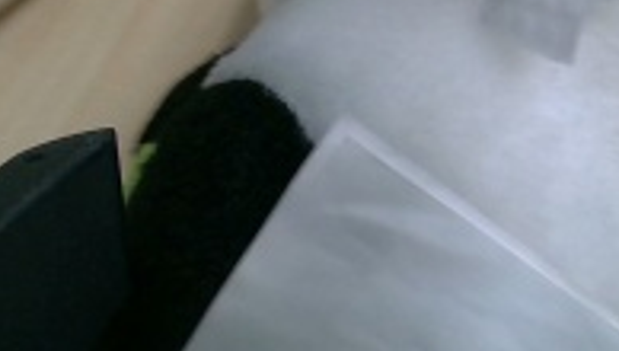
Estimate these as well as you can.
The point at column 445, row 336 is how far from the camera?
3.7 inches.
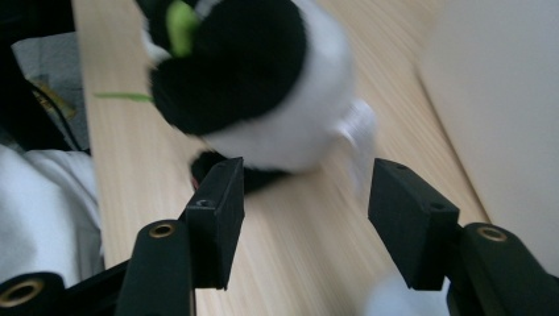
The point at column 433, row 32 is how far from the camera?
10.1 inches.
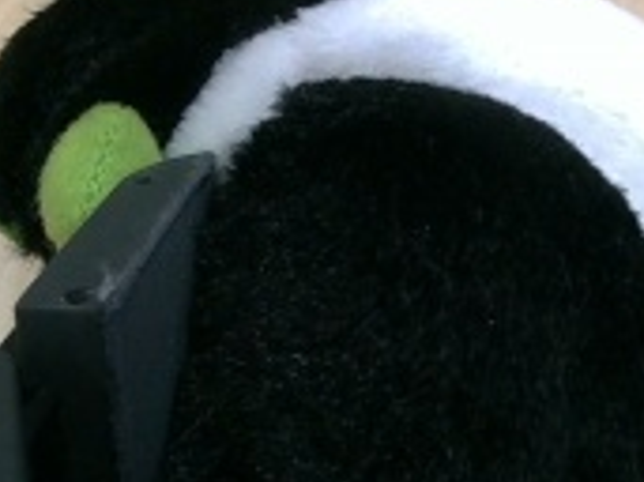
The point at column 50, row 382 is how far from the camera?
2.8 inches.
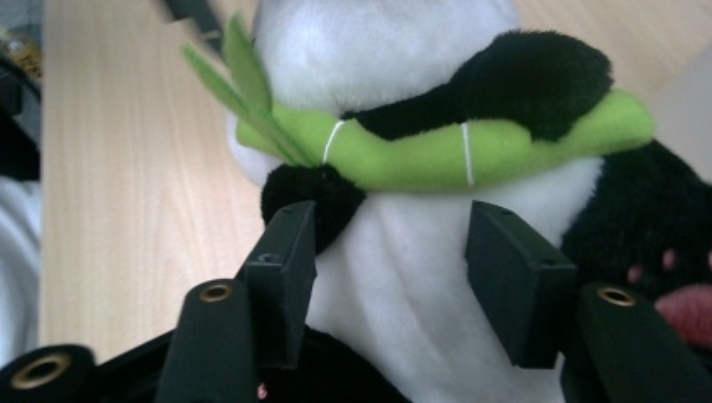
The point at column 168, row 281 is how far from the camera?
7.7 inches.
